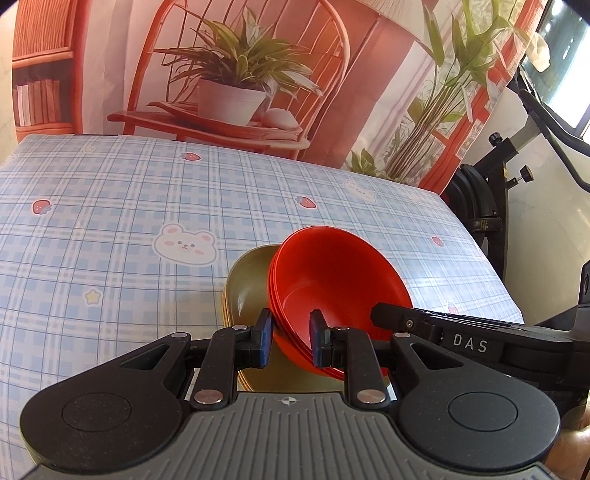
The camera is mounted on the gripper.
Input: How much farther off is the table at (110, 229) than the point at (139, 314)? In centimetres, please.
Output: Just about 3.7 centimeters.
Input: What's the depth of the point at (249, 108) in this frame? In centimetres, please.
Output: Somewhere near 46.9 centimeters.
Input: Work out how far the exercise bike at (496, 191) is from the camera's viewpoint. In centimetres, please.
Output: 64.8 centimeters, roughly.
